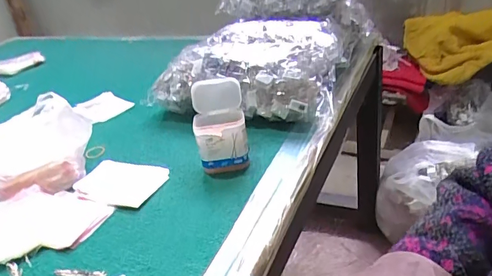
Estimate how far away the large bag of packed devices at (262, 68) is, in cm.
70.9
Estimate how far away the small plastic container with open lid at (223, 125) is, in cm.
54.6
